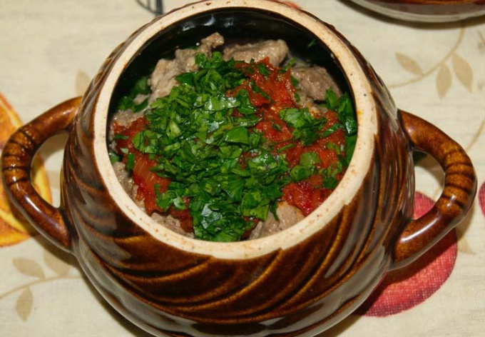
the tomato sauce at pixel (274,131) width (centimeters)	8.3
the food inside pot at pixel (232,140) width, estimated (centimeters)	9.3
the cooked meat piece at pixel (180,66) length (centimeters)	3.9
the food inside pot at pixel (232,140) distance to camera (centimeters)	37.1
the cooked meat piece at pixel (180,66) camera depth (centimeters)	40.3
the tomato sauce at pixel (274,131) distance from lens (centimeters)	37.9
